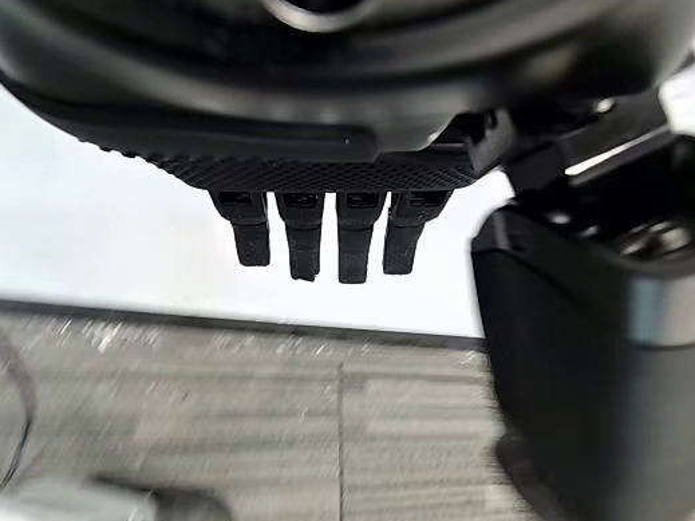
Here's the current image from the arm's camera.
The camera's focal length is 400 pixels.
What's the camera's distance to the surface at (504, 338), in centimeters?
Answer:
Somewhere near 8.3cm.
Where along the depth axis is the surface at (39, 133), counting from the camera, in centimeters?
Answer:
That's 37.2cm.
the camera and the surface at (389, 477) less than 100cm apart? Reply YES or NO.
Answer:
YES
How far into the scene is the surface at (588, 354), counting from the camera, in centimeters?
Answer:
It's roughly 6.7cm from the lens.
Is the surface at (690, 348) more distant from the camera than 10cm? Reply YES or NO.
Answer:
NO
